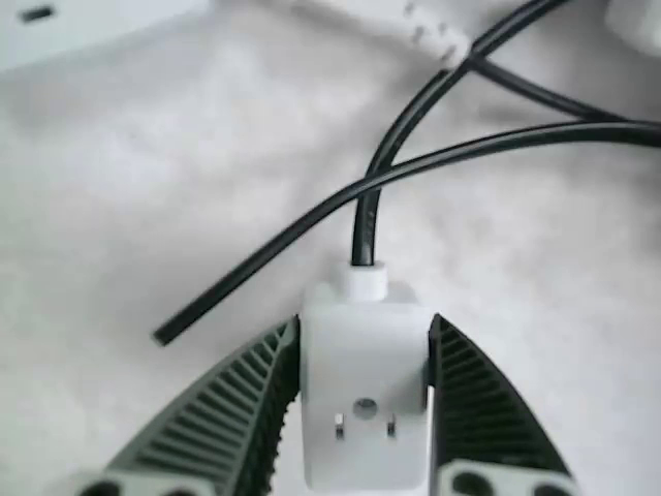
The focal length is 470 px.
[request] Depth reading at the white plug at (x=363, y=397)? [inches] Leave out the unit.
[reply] 4.3
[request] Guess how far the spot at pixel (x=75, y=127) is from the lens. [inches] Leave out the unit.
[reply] 4.4
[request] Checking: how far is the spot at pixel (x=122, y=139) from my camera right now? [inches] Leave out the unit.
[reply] 4.5
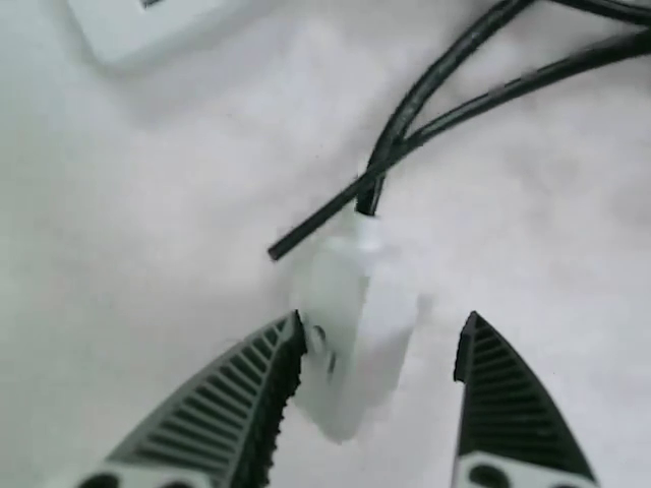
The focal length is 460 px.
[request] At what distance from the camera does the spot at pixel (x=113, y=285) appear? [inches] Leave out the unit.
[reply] 5.3
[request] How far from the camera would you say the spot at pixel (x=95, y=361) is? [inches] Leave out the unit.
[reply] 5.7
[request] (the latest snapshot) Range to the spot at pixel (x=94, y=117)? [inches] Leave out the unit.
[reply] 4.8
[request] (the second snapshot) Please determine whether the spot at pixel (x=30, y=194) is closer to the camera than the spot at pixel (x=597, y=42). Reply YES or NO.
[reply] NO.
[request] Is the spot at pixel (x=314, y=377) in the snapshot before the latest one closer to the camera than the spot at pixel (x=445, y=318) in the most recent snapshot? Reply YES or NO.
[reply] YES.
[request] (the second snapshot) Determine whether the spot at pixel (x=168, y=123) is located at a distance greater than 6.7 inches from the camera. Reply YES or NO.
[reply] NO.
